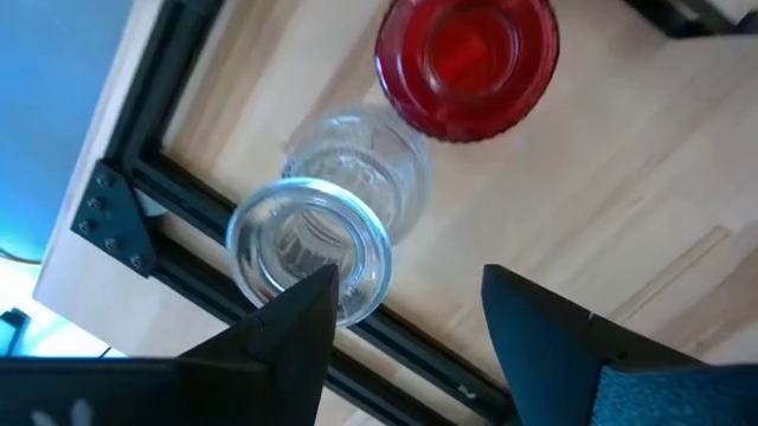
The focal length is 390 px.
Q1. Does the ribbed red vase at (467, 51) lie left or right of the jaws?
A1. Right.

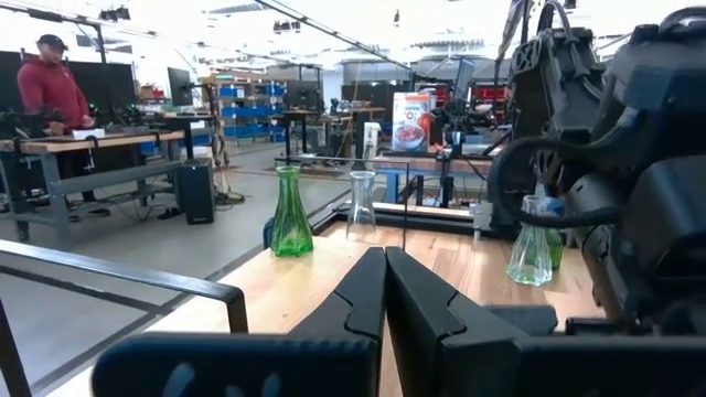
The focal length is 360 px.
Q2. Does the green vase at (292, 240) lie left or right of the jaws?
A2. Left.

